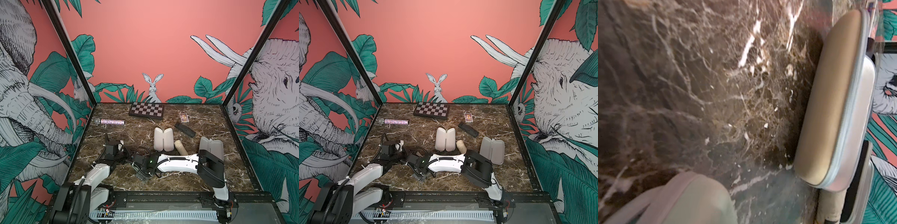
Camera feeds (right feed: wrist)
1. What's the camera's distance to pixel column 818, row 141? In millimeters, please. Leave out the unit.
214
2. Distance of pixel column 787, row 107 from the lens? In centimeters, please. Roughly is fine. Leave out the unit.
23
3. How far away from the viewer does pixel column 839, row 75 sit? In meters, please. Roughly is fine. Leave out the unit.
0.22
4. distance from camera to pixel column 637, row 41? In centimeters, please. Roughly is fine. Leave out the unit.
10
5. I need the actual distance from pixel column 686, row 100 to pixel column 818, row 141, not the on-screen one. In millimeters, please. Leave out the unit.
139
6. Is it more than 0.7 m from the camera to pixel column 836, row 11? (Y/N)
N
